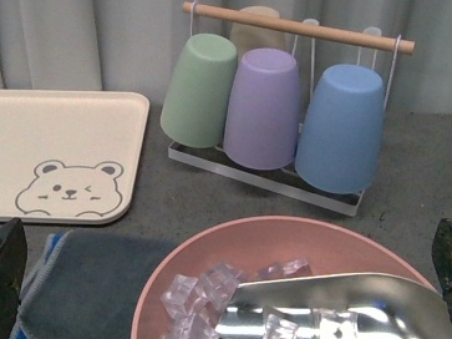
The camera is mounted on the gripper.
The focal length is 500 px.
To center the metal scoop at pixel (328,333) on the gripper's axis, what sideways and vertical motion is required (mm)? Right by 85 mm, down by 199 mm
what depth is the metal scoop at pixel (328,333) at
I need it in mm. Around 307 mm
